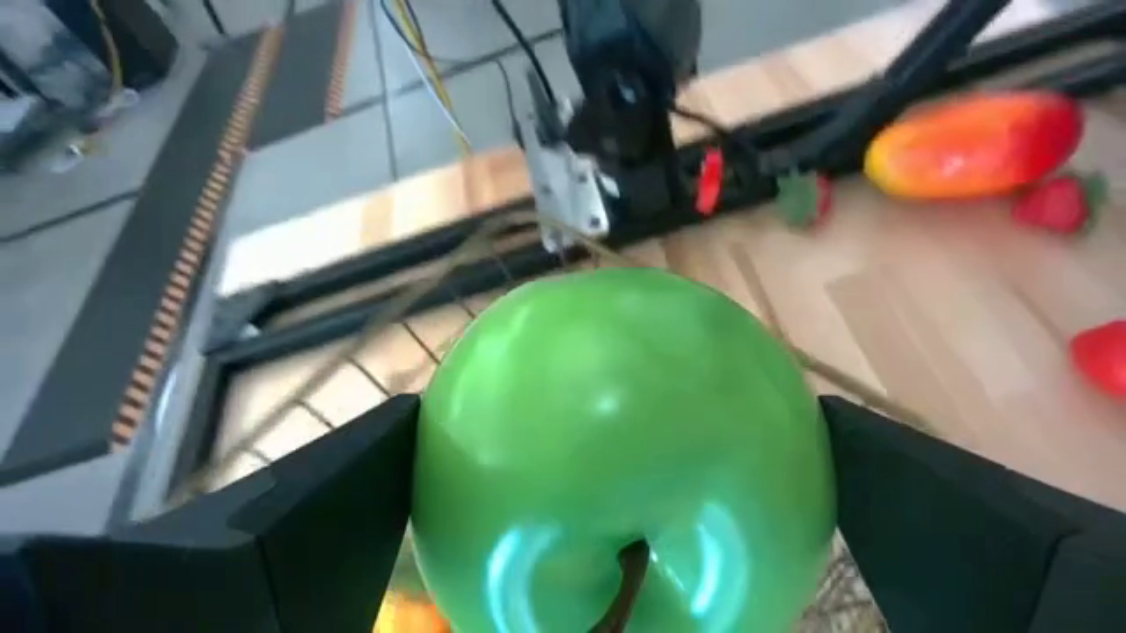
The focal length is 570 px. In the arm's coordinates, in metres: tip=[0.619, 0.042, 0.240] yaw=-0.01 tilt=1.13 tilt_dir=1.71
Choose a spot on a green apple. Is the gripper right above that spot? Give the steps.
Green apple: at (627, 447)
Where the gripper would land: (620, 422)
Error right in the picture: about 0.005 m
Error up in the picture: about -0.020 m
Picture right, in the arm's axes = (cos(yaw), sin(yaw)) = (cos(-0.01), sin(-0.01)) = (1.000, -0.010)
Picture up, in the arm's axes = (-sin(yaw), cos(yaw)) = (0.010, 1.000)
Move = error right * picture right + error up * picture up = 0.005 * (1.000, -0.010) + (-0.020) * (0.010, 1.000) = (0.005, -0.020) m
New position = tip + move = (0.619, 0.042) + (0.005, -0.020) = (0.624, 0.022) m
Distance to move = sqrt(0.005^2 + (-0.020)^2) = 0.021 m
Lined up (within 0.02 m)? 0.021 >= 0.02, so no
